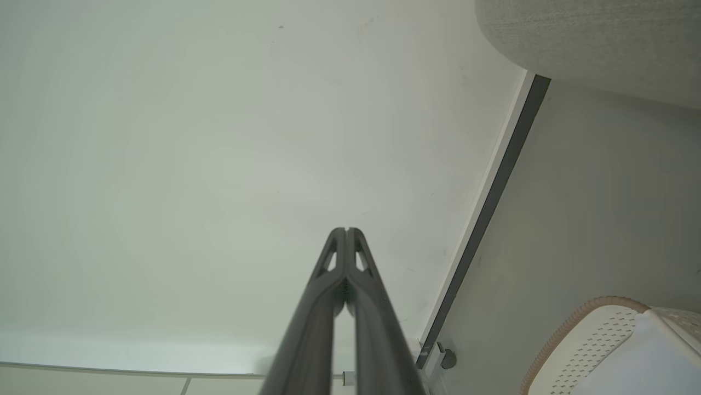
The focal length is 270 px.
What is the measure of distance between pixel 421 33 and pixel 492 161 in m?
0.346

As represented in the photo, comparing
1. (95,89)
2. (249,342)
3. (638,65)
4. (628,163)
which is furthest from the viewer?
(249,342)

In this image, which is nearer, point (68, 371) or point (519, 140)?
point (519, 140)

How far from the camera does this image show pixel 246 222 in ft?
2.413

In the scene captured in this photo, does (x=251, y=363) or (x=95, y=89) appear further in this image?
(x=251, y=363)

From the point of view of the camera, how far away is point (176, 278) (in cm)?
83.4

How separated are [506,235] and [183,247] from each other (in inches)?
35.85

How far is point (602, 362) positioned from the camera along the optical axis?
40.0 cm

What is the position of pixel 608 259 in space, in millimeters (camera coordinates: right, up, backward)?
(454, -72, -446)

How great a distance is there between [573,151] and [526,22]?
40.9 cm

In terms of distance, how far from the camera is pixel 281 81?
1.813ft

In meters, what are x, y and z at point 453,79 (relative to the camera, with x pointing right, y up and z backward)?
(0.225, 0.300, -0.570)

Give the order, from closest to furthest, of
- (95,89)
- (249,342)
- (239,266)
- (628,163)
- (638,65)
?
1. (638,65)
2. (628,163)
3. (95,89)
4. (239,266)
5. (249,342)

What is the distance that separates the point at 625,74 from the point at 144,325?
1.312 meters

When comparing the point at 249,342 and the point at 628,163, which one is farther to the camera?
the point at 249,342

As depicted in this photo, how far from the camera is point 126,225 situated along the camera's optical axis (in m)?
0.720

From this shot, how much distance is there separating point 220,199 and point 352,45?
48.1 centimetres

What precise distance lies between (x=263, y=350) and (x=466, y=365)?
0.756m

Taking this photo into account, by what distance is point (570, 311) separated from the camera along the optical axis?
20.16 inches

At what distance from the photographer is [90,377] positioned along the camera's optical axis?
39.83 inches

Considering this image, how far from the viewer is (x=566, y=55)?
226 millimetres

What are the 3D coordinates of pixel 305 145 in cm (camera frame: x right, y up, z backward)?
(-10.4, 17.1, -62.8)

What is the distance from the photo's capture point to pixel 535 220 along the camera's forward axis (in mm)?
616
